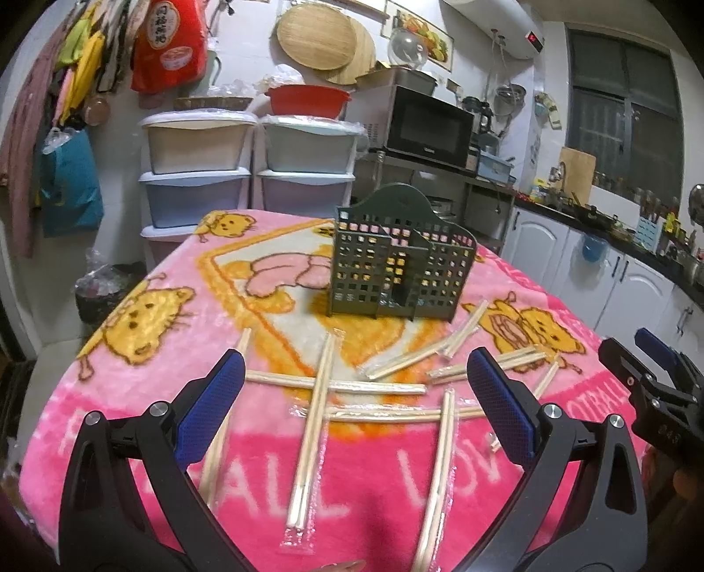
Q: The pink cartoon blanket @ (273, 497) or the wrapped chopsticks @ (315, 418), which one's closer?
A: the pink cartoon blanket
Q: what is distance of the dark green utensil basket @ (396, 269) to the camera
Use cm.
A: 34.1 cm
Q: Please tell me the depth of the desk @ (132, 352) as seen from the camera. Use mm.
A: 206 mm
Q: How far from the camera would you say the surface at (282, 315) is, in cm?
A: 31.6 cm
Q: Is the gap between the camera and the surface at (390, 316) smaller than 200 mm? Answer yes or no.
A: no
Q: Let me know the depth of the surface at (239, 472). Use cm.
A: 13.8 cm
